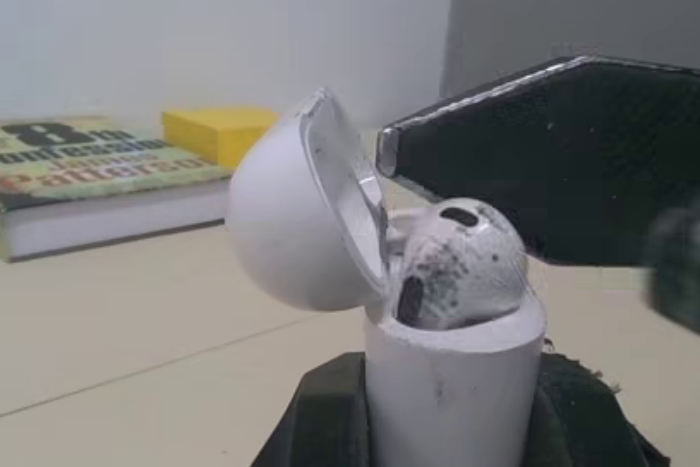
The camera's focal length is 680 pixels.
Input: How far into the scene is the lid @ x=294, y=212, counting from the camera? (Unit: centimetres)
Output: Roughly 6.7 centimetres from the viewpoint.
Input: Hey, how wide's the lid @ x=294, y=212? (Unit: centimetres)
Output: My estimate is 1.9 centimetres.
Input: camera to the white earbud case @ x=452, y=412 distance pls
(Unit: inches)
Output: Around 2.8 inches.
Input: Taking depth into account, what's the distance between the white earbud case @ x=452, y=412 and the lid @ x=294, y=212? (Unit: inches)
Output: That's roughly 1.0 inches.
